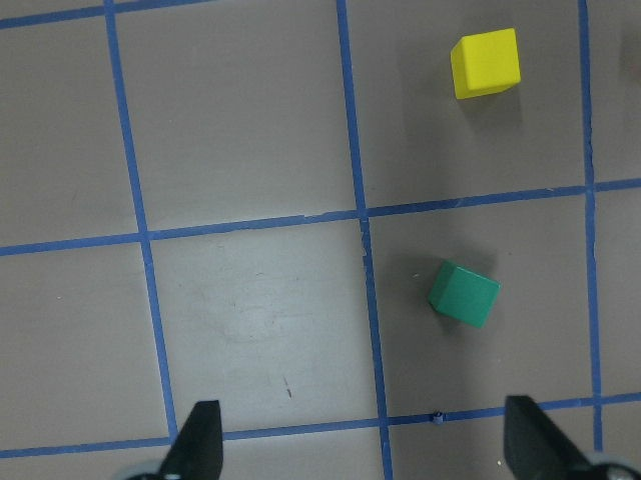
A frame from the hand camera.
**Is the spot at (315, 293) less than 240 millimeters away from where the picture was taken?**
no

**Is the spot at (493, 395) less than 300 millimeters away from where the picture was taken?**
no

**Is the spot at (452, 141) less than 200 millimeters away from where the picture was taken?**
no

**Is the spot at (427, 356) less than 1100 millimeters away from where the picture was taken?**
yes

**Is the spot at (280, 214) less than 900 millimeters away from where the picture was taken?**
yes

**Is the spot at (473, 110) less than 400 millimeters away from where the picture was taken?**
no

